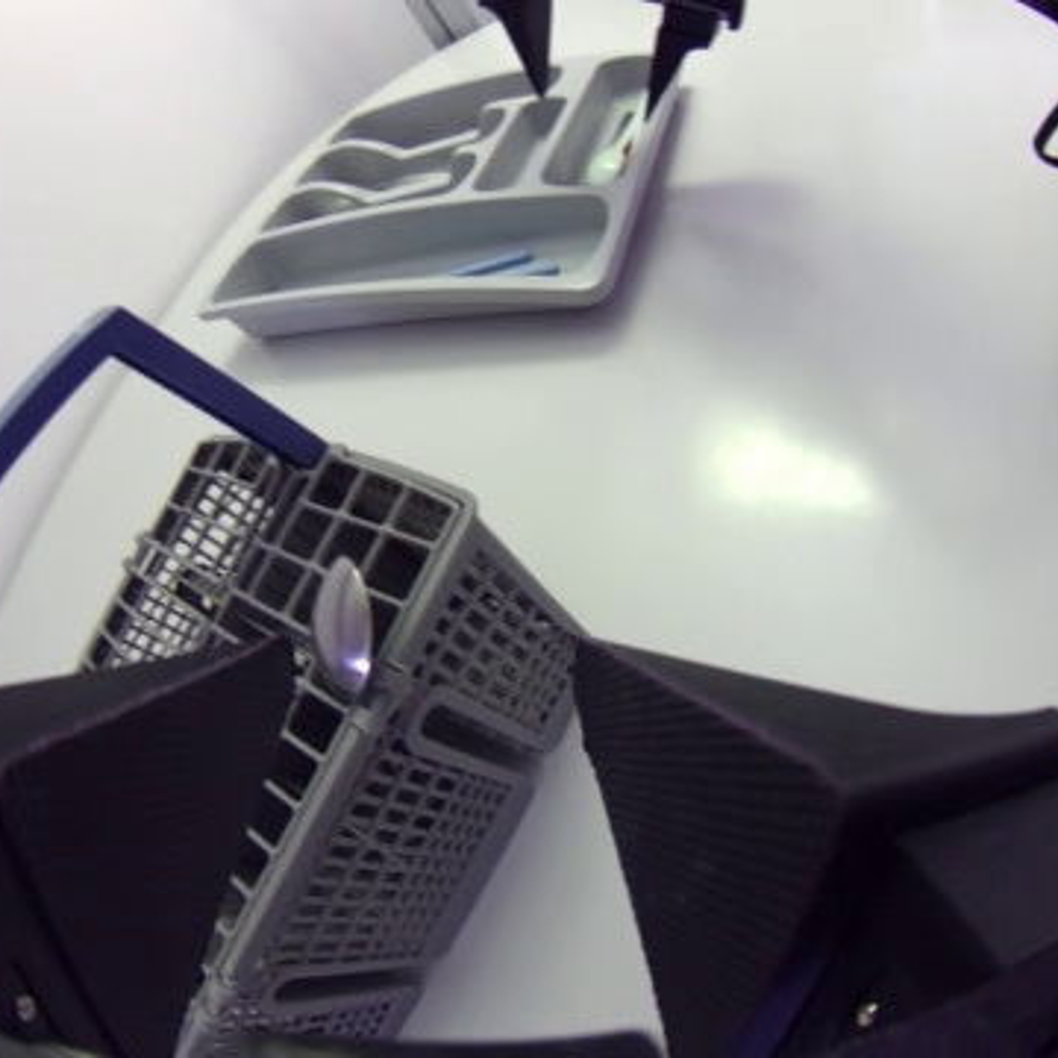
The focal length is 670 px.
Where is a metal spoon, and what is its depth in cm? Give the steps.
Position in the image: (339, 615)
Edge pixels: (342, 559), (342, 692)
Size in the image = 692 - 559 = 133 px
Physical size ~ 3.2 cm
Distance = focal length * physical size / size in the image = 670 * 3.2 / 133 = 16.1 cm
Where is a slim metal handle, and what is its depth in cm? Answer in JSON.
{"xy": [116, 339], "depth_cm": 15.7}
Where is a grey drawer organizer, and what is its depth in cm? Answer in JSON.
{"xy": [371, 221], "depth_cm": 46.6}
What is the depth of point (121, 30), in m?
0.643
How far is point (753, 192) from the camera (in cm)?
34.7
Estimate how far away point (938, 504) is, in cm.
20.9
